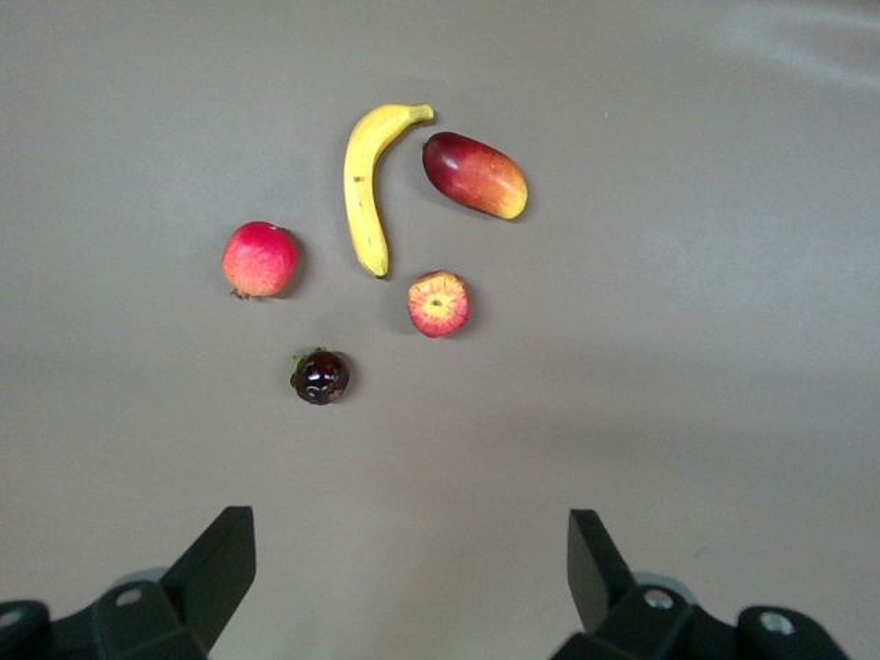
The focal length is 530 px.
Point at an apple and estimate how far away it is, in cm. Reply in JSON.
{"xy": [440, 305], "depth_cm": 55.1}
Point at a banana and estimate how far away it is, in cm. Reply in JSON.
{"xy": [365, 187], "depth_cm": 56.5}
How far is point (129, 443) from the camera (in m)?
0.640
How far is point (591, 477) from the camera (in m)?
0.638
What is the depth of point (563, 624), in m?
0.664
